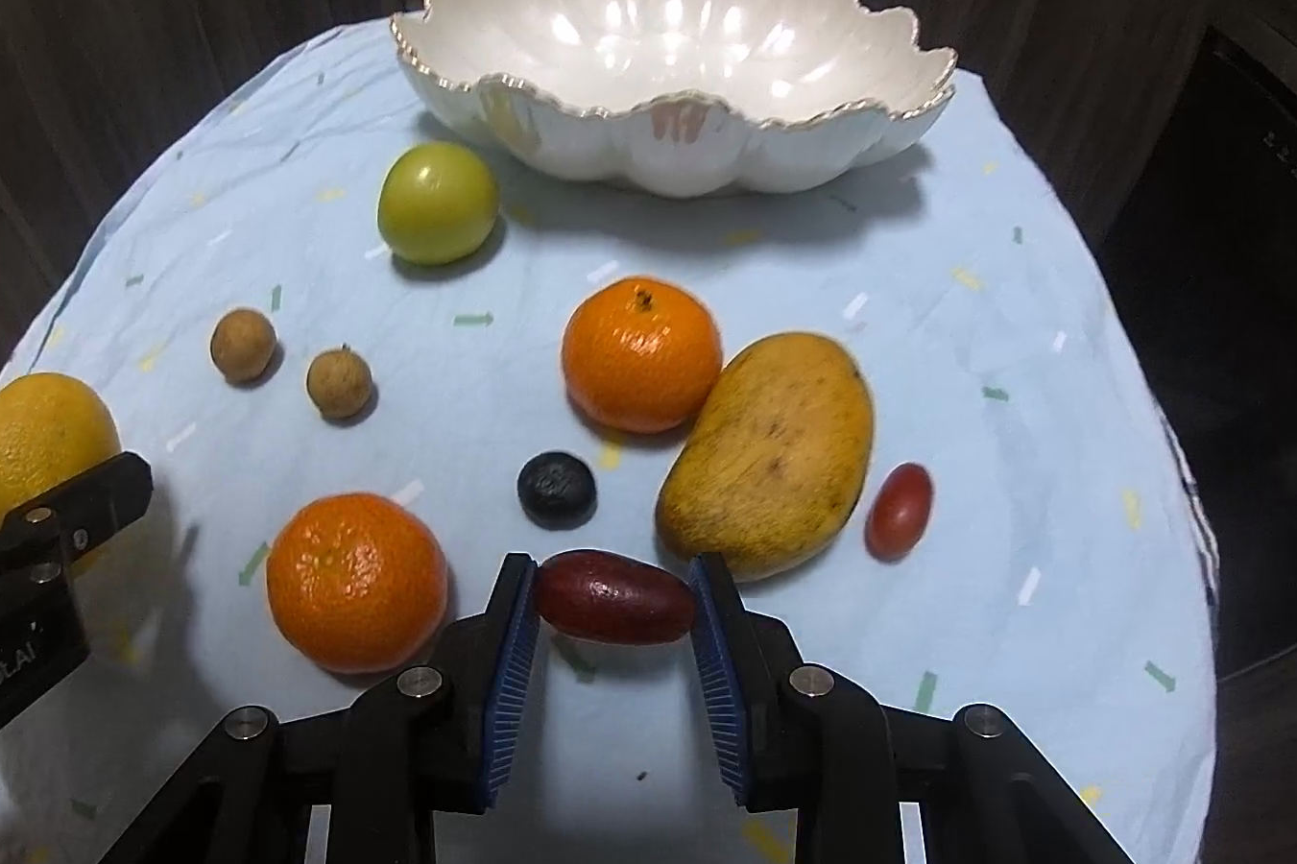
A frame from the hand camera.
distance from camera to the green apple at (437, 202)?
7.6 inches

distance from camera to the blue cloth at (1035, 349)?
7.6 inches

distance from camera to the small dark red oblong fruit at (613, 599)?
4.2 inches

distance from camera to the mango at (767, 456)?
5.4 inches

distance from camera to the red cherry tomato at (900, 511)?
5.9 inches

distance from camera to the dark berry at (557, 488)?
6.1 inches

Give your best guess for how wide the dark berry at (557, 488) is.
0.8 inches

